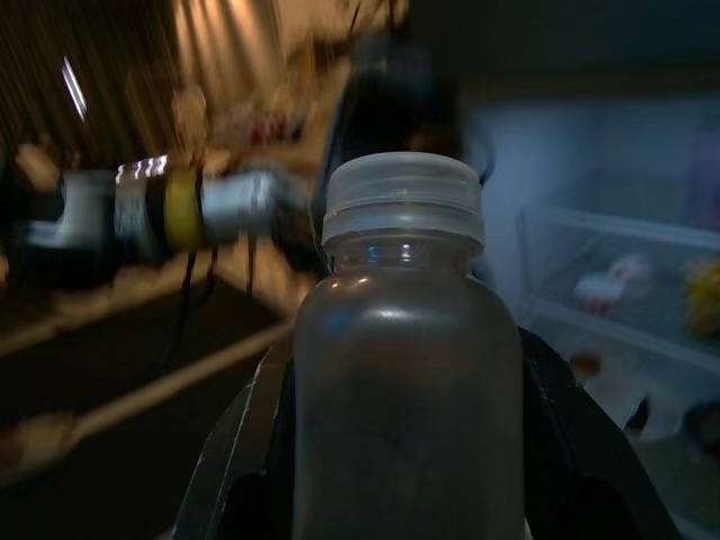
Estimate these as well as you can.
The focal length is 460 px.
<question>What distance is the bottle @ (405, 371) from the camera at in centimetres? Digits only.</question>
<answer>7.0</answer>
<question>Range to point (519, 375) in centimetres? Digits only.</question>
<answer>7.7</answer>
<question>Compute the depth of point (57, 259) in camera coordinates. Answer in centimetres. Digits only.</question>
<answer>30.9</answer>
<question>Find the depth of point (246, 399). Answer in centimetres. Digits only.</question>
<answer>7.5</answer>
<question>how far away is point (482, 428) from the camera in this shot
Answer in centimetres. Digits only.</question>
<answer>7.1</answer>
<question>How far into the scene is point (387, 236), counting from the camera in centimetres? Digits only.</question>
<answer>7.6</answer>
